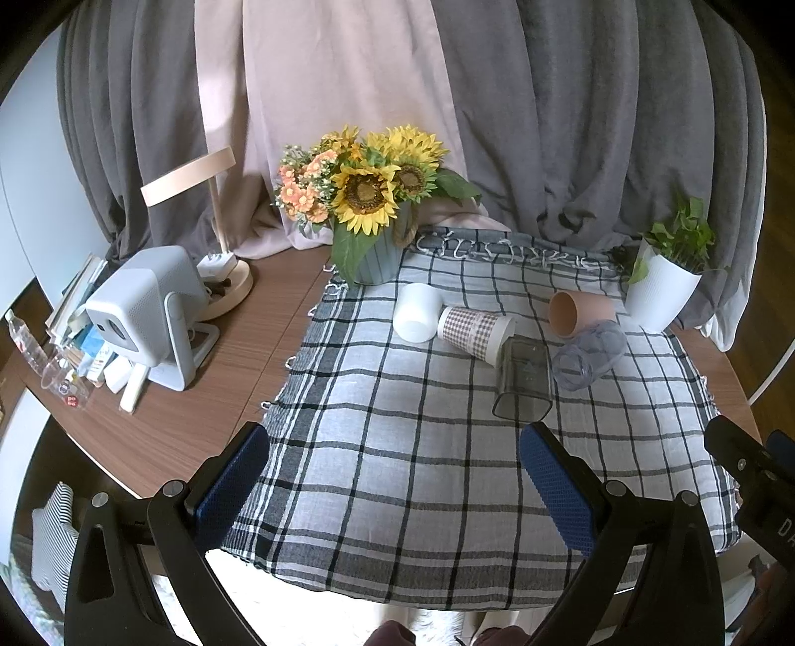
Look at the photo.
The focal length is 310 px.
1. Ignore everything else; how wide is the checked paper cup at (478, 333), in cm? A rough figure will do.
6 centimeters
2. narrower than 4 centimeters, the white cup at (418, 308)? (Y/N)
N
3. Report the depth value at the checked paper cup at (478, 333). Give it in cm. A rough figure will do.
37 centimeters
